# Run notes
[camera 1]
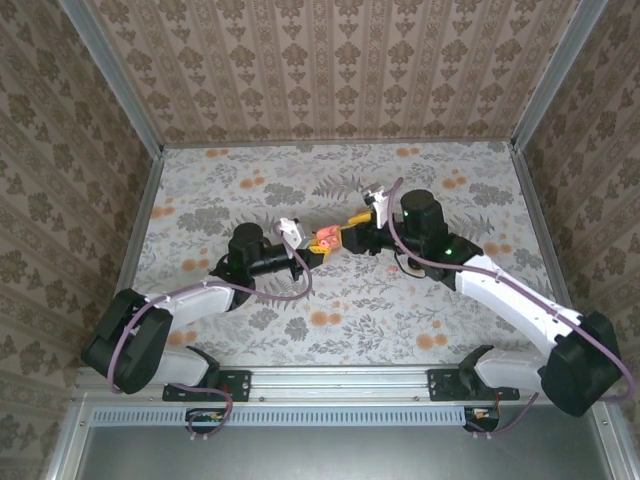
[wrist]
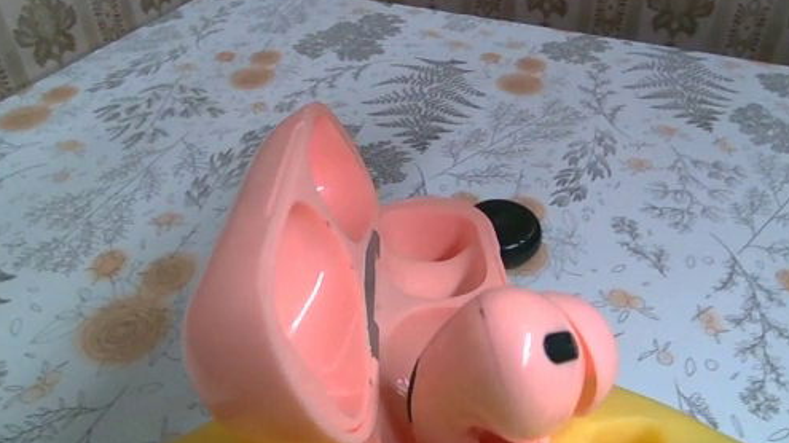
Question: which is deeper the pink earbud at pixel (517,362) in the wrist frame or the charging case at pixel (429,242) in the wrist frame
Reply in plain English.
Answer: That would be the charging case.

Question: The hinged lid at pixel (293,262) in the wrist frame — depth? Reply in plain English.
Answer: Depth: 6 cm.

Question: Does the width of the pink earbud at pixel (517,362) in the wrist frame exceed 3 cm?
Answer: no

